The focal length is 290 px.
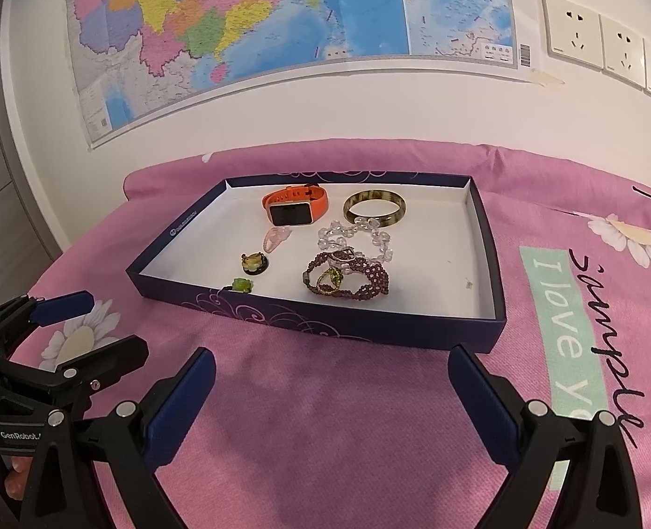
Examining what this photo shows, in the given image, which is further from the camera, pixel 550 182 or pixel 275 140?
pixel 275 140

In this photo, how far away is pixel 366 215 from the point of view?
278 millimetres

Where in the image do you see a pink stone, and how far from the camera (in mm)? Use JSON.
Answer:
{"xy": [278, 238], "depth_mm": 263}

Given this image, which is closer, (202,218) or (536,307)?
(536,307)

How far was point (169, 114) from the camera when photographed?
0.417 metres

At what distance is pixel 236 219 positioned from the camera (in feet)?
1.027

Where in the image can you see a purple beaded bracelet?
[348, 276]

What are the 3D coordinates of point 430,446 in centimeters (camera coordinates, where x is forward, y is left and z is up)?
(11.2, -5.1, -8.9)

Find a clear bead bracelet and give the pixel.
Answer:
(357,238)

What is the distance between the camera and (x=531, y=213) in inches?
9.52

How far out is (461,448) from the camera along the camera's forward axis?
107 millimetres

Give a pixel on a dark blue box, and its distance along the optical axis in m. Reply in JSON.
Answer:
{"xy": [329, 326], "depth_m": 0.167}

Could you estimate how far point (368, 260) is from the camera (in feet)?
0.701

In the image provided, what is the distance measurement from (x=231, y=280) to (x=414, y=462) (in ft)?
0.626

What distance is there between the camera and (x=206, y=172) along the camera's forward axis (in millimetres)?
438

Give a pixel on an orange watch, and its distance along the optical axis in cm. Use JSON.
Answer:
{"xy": [295, 206], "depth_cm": 26.9}

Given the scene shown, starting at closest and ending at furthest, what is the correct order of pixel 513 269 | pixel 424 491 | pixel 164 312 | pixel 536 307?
pixel 424 491 < pixel 536 307 < pixel 513 269 < pixel 164 312

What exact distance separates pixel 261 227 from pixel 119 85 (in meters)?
0.511

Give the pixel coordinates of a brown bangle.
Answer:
(374, 209)

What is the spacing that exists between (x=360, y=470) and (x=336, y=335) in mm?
83

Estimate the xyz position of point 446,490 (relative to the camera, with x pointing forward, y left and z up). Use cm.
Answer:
(9.3, -5.5, -10.4)

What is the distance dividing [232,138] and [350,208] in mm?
261

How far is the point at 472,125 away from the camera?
294mm
